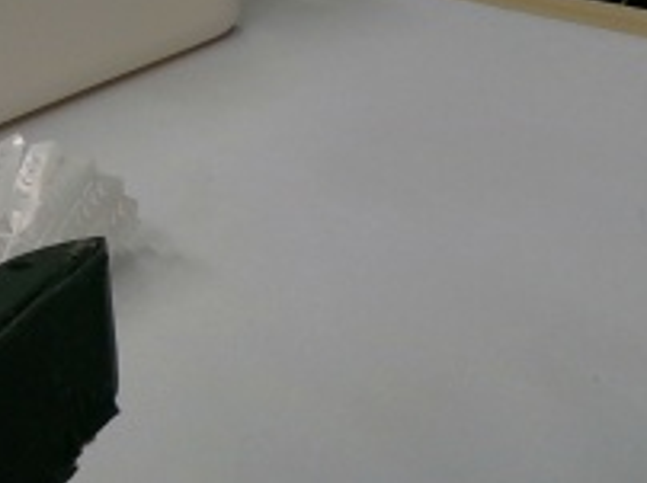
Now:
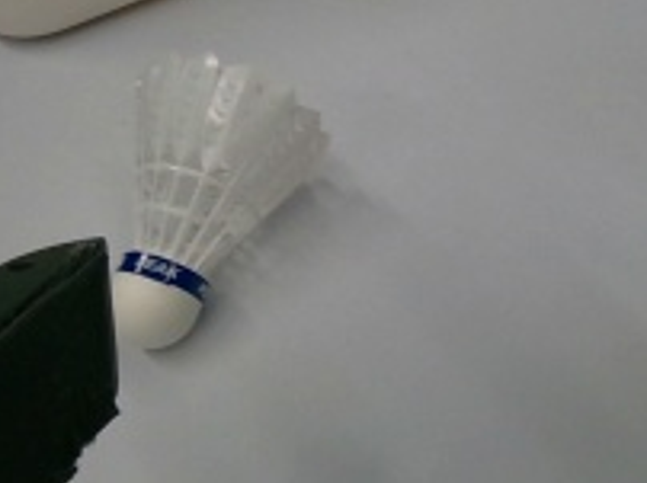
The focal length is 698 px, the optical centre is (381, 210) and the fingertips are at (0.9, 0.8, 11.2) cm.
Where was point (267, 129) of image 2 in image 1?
[71, 193]
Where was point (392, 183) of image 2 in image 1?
[206, 244]
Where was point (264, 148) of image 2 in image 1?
[69, 210]
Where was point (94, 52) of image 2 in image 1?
out of view
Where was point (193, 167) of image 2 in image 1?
[3, 230]
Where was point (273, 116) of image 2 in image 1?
[76, 183]
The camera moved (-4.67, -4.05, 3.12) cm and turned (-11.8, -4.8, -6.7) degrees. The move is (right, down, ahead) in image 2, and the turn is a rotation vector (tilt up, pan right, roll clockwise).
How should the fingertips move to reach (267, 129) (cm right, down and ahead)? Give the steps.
Same point in image 1: (71, 193)
Lens distortion: small
With the camera's turn undone = (71, 193) rotated by (11.8, 4.8, 6.7) degrees = (143, 16)
Shift in x = 143 - 267 = -124 px
Pixels from centre = 143 - 381 = -238 px
Depth = (focal length · move right - pixels from centre · move ahead) / shift = (698 · (-4.67) - (-238) · 3.12) / (-124) = (-3259.66 - (-742.56)) / (-124) = -2517.1 / (-124) = 20.3 cm
Right of the camera = (x - centre x) · depth / focal length = (267 - 381) · 20.3 / 698 = -3.3 cm
Down from the camera = (y - centre y) · depth / focal length = (129 - 210) · 20.3 / 698 = -2.4 cm
Offset = (right, down, depth) - fingertips = (-3.3, -2.4, 20.3) - (0.9, 0.8, 11.2) = (-4.2, -3.2, 9.1) cm
Between the fingers? no
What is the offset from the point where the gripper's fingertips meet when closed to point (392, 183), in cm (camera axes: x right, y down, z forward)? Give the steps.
Same point in image 1: (206, 244)
Lens distortion: small
With the camera's turn undone = (206, 244) rotated by (11.8, 4.8, 6.7) degrees = (271, 83)
Shift in x = 271 - 392 = -121 px
Pixels from centre = 271 - 381 = -110 px
Depth = (focal length · move right - pixels from centre · move ahead) / shift = (698 · (-4.67) - (-110) · 3.12) / (-121) = (-3259.66 - (-343.2)) / (-121) = -2916.46 / (-121) = 24.1 cm
Right of the camera = (x - centre x) · depth / focal length = (392 - 381) · 24.1 / 698 = 0.4 cm
Down from the camera = (y - centre y) · depth / focal length = (183 - 210) · 24.1 / 698 = -0.9 cm
Offset = (right, down, depth) - fingertips = (0.4, -0.9, 24.1) - (0.9, 0.8, 11.2) = (-0.5, -1.7, 12.9) cm
Between the fingers? no
